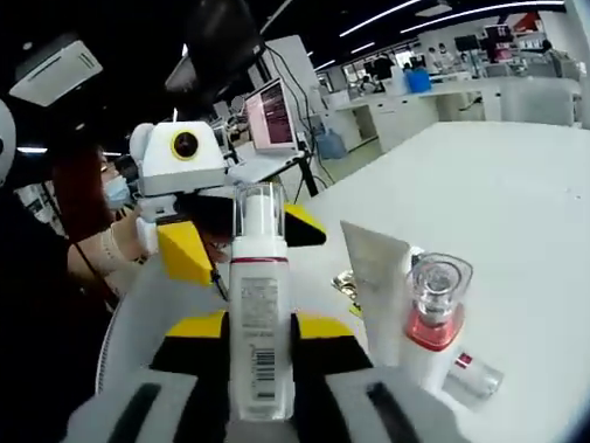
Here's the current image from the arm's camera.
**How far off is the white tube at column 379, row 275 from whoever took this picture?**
I'd estimate 157 mm.

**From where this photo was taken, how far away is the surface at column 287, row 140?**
I'd estimate 721 mm.

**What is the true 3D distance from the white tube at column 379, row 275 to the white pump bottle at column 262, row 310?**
~90 mm

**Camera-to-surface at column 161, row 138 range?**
Roughly 176 mm.

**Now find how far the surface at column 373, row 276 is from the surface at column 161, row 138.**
It comes to 197 mm.

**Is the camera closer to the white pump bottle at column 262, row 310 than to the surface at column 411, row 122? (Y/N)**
Y

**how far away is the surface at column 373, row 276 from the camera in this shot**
I'd estimate 163 mm.

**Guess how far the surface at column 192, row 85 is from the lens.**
Estimated at 1298 mm.

